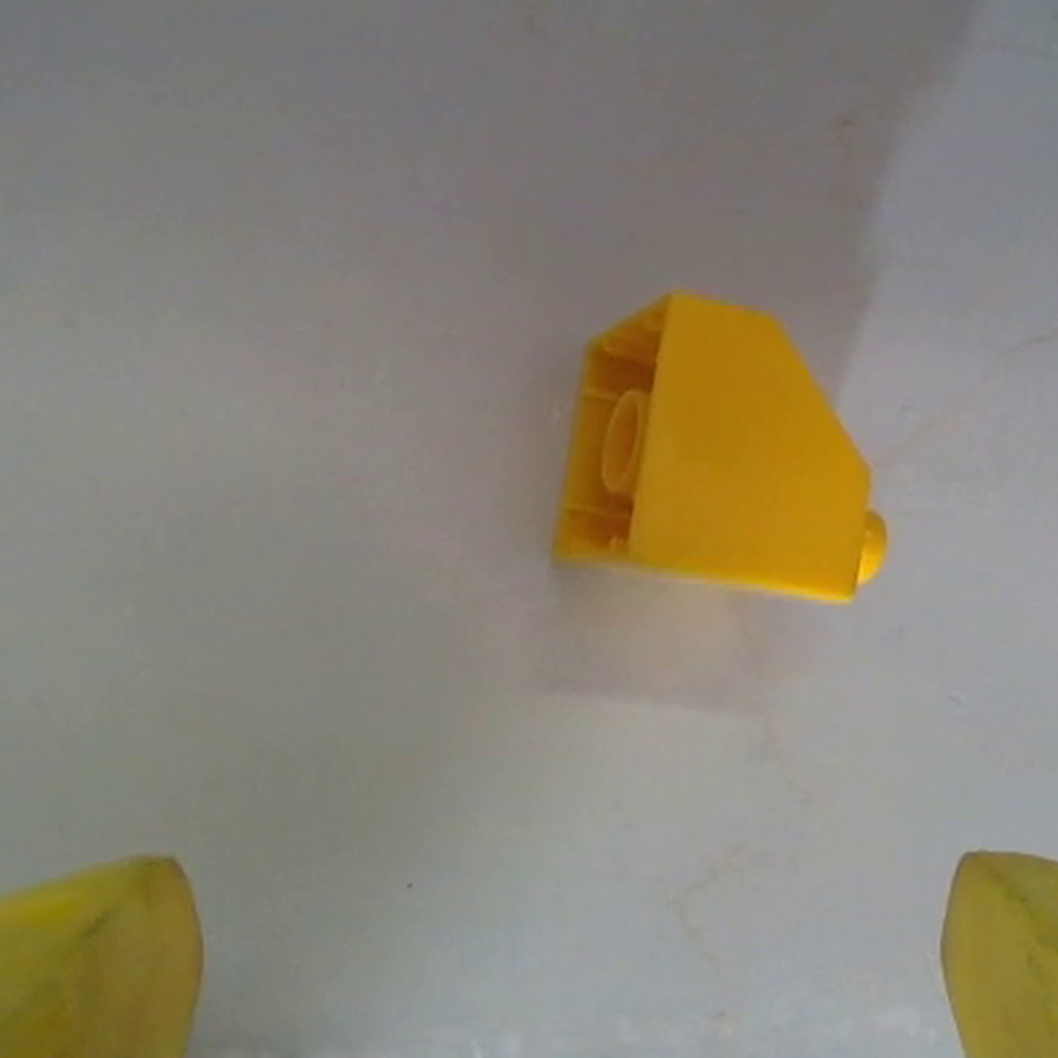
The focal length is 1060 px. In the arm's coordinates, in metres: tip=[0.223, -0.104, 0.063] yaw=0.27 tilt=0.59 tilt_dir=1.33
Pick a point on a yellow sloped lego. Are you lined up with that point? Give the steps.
Yellow sloped lego: at (727, 451)
Spot straight below the gripper: (456, 802)
Gap right in the picture: about 0.025 m
Gap up in the picture: about 0.044 m
Picture right, in the arm's axes = (cos(yaw), sin(yaw)) = (cos(0.27), sin(0.27)) = (0.964, 0.267)
Picture up, in the arm's axes = (-sin(yaw), cos(yaw)) = (-0.267, 0.964)
Move = gap right * picture right + gap up * picture up = 0.025 * (0.964, 0.267) + 0.044 * (-0.267, 0.964) = (0.012, 0.049) m
Goal = tip + move = (0.223, -0.104) + (0.012, 0.049) = (0.235, -0.055) m
Distance to move = sqrt(0.012^2 + 0.049^2) = 0.050 m
Lined up (within 0.02 m)? 0.050 >= 0.02, so no
